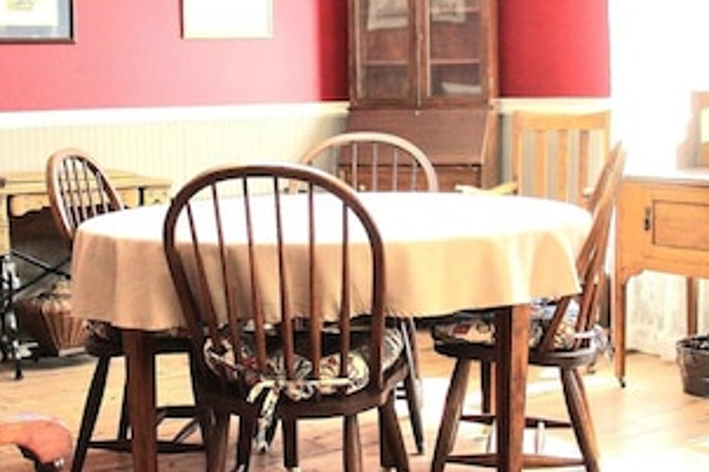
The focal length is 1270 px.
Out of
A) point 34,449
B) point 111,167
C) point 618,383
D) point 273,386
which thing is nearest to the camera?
point 34,449

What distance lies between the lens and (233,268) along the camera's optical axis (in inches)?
110

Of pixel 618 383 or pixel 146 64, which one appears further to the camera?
pixel 146 64

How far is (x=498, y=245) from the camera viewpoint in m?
2.85

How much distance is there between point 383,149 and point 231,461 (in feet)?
7.69

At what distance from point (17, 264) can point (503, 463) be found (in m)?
2.88

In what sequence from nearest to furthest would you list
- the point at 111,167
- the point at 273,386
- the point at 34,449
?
the point at 34,449
the point at 273,386
the point at 111,167

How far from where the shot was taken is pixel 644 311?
509 cm

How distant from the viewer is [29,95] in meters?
5.27

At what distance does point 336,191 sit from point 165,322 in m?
0.60

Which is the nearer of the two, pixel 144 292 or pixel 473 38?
pixel 144 292

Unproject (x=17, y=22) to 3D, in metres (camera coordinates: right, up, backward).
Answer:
(-1.40, 0.89, -5.20)

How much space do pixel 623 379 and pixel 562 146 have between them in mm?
919

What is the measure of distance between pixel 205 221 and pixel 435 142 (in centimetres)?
266

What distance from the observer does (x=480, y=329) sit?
3.19 meters

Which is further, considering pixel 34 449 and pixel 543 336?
pixel 543 336

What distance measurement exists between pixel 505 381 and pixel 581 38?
2.66m

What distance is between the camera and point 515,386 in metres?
3.03

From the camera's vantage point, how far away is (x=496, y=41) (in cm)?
574

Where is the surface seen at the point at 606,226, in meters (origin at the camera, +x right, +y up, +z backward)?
(0.61, 0.02, -3.11)

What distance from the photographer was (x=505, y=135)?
18.9ft

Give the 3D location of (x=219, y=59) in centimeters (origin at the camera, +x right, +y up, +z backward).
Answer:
(-61, 79, -568)

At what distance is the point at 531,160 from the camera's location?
5576 mm
